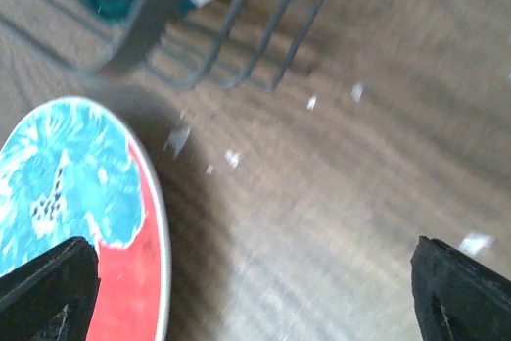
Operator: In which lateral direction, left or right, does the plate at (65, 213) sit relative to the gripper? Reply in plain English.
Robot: Looks like left.
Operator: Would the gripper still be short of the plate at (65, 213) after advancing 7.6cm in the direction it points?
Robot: Yep
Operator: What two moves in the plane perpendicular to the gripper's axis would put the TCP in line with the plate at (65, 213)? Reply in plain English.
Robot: Shift 13.2cm to the left and 9.8cm down.
